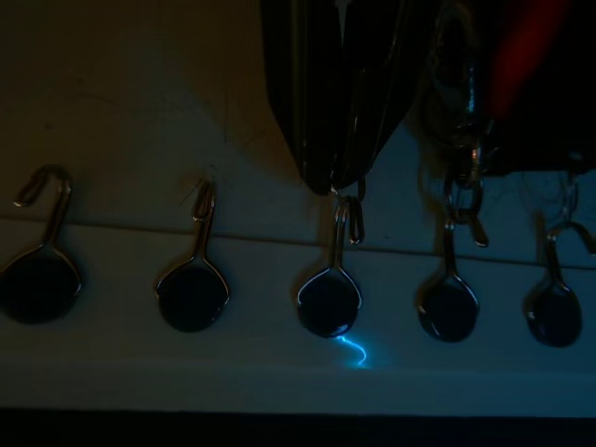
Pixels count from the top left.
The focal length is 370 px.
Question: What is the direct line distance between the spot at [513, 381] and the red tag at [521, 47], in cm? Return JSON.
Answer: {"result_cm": 10.5}

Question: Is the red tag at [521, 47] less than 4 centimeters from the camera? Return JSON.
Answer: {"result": false}

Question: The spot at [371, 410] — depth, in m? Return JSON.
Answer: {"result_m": 0.119}

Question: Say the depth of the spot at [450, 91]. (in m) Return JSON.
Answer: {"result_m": 0.109}

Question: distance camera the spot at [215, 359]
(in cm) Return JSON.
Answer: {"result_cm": 11.1}

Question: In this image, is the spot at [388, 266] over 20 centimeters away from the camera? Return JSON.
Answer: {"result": false}

